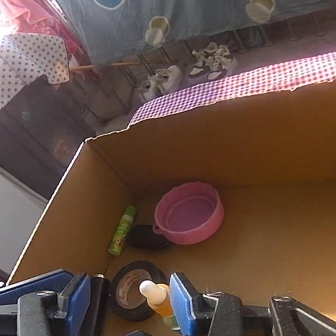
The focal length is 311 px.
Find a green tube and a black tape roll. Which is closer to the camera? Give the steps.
Green tube: at (121, 230), depth ≈ 36.0 cm
Black tape roll: at (129, 285), depth ≈ 31.2 cm
Comparison: 31.2 < 36.0
Answer: black tape roll
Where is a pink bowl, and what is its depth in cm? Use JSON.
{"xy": [189, 218], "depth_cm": 31.3}
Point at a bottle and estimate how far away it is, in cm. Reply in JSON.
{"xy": [158, 301], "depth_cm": 18.3}
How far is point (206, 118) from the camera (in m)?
0.250
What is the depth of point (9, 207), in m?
0.999
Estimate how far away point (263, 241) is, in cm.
25.6
